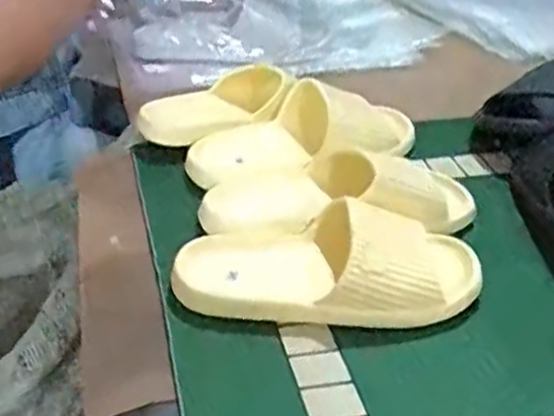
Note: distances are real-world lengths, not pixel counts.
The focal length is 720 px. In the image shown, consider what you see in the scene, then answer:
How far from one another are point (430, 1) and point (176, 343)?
0.90 m

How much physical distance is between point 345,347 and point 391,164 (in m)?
0.18

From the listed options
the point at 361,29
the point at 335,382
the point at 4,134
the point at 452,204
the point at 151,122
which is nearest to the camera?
the point at 335,382

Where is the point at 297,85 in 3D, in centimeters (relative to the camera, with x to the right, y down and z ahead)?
(2.1, -13.1, 77.7)

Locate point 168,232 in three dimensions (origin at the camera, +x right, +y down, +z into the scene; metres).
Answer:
(-0.101, 0.023, 0.665)

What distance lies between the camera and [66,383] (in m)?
0.73

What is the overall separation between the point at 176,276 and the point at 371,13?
0.76 m

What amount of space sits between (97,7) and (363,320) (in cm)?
59.0

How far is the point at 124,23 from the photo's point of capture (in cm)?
104.4

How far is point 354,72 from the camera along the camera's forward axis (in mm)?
1020

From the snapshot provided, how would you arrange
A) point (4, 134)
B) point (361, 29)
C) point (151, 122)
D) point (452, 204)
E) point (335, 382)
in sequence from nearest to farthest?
1. point (335, 382)
2. point (452, 204)
3. point (151, 122)
4. point (4, 134)
5. point (361, 29)

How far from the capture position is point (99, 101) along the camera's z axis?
1088 millimetres

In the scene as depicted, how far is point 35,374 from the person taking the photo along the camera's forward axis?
28.57 inches

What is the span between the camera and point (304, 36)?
1015 mm

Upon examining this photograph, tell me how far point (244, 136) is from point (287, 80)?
0.09m

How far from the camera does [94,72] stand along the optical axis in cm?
116.2

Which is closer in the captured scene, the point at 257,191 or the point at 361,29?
the point at 257,191

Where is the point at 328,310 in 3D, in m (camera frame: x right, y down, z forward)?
(0.039, 0.078, 0.554)

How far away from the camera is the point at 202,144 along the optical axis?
74.3cm

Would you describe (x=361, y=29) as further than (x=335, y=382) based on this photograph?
Yes

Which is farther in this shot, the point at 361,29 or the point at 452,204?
the point at 361,29

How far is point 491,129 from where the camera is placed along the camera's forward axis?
2.638 ft

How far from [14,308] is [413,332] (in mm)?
564
